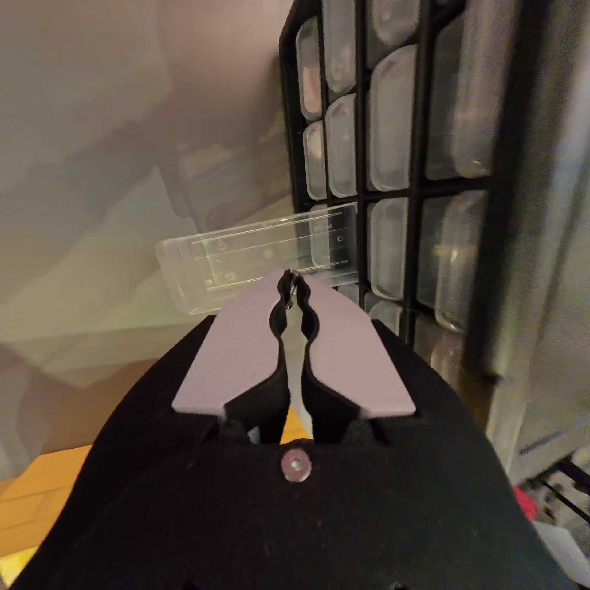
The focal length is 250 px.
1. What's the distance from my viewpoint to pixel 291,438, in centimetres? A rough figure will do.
27
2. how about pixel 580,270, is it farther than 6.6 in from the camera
no
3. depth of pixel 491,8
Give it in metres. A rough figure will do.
0.07
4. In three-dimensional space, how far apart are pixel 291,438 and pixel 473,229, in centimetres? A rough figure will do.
26
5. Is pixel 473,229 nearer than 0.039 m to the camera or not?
no
